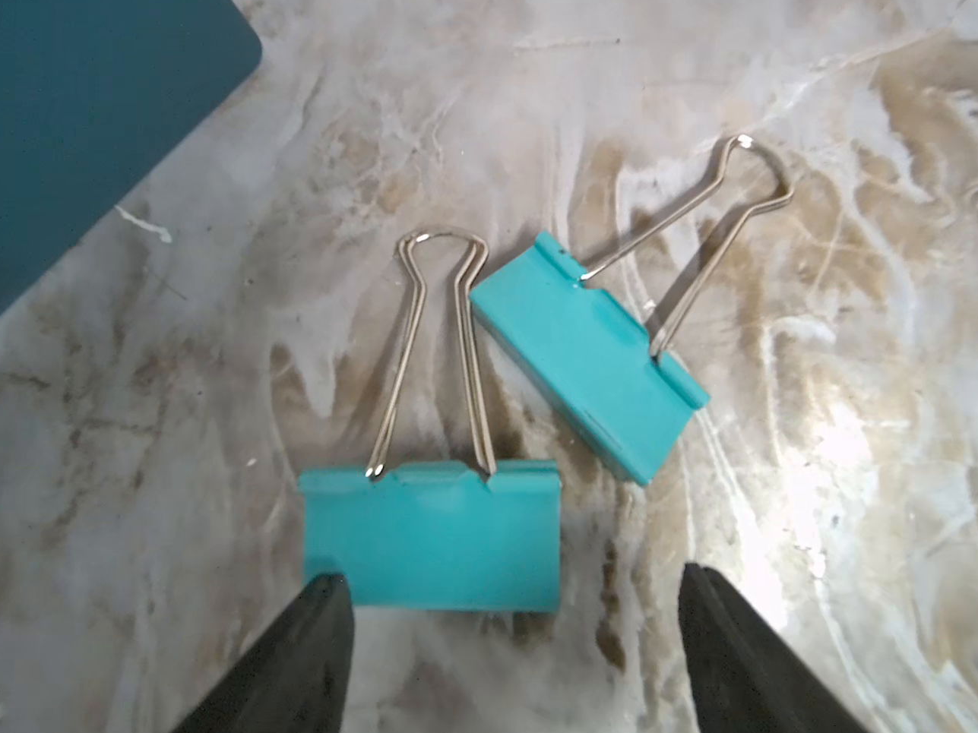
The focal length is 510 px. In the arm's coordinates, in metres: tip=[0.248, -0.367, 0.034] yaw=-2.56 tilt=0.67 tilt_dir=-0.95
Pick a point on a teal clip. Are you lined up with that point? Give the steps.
Teal clip: pixel (614, 381)
Spot straight below the gripper: (516, 596)
Error right in the picture ≈ 0.021 m
Error up in the picture ≈ 0.038 m
Picture right, in the arm's axes = (cos(yaw), sin(yaw)) = (cos(-2.56), sin(-2.56)) = (-0.836, -0.549)
Picture up, in the arm's axes = (-sin(yaw), cos(yaw)) = (0.549, -0.836)
Move = error right × picture right + error up × picture up = 0.021 × (-0.836, -0.549) + 0.038 × (0.549, -0.836) = (0.003, -0.043) m
Target = tip + move = (0.248, -0.367) + (0.003, -0.043) = (0.251, -0.410) m
Length of the move = √(0.003² + (-0.043)²) = 0.043 m
Lined up (within 0.02 m)? 0.043 ≥ 0.02, so no
